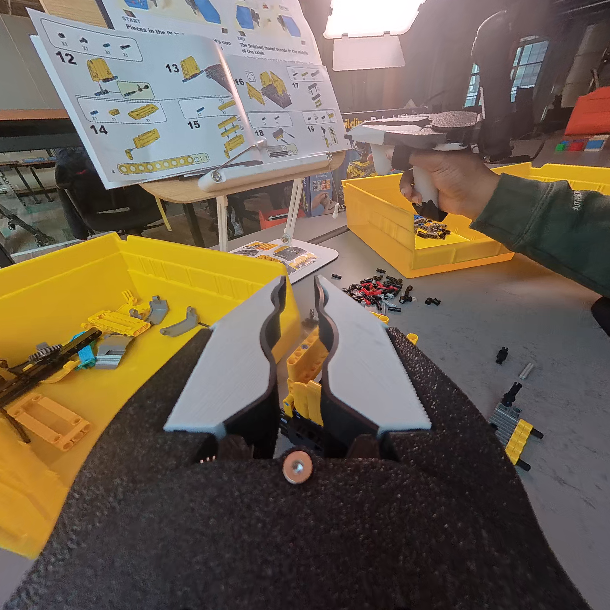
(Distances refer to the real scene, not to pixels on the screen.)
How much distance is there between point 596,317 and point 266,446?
38.5 centimetres

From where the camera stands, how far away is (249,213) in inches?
103.20

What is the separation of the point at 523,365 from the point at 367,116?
62.0 centimetres

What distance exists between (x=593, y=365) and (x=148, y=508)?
359 mm

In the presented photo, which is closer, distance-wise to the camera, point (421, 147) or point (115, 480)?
point (115, 480)

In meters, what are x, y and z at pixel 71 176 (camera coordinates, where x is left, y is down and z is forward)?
(1.670, -0.915, 1.827)

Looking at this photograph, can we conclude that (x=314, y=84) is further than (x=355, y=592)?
Yes

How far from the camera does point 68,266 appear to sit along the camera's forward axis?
312mm

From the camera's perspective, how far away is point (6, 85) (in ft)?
7.392

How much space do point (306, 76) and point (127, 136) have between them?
284mm

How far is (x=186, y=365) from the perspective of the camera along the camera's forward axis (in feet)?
0.263

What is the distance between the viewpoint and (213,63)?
280 millimetres

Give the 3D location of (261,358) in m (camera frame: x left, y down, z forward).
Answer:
(0.014, 0.017, 0.083)

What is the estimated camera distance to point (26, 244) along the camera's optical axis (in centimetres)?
281.4

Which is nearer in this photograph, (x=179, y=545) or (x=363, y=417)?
(x=179, y=545)

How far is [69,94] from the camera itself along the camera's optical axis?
21.8 centimetres

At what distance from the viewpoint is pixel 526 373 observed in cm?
23.4
